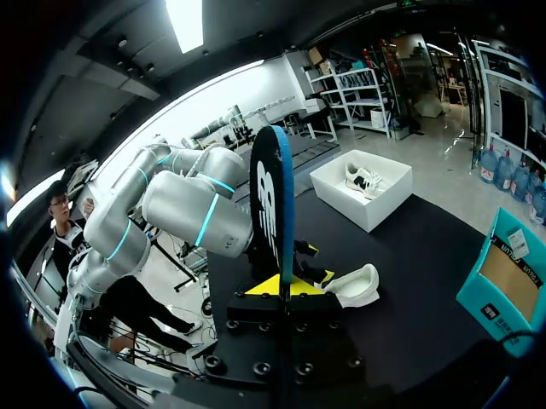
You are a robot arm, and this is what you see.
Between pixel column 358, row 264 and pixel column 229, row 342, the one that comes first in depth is pixel column 229, row 342.
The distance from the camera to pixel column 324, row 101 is 10.8 feet.
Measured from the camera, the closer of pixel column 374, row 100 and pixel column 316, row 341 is pixel column 316, row 341.
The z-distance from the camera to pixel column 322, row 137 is 13.0 feet.
